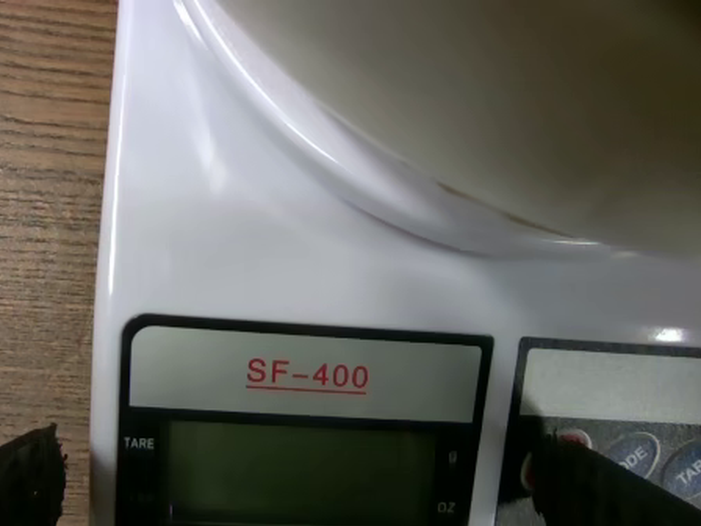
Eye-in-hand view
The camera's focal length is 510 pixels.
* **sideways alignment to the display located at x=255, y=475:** 1cm left
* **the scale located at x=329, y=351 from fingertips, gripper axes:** 0cm right, 2cm up, 1cm forward
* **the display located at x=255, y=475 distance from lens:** 9cm
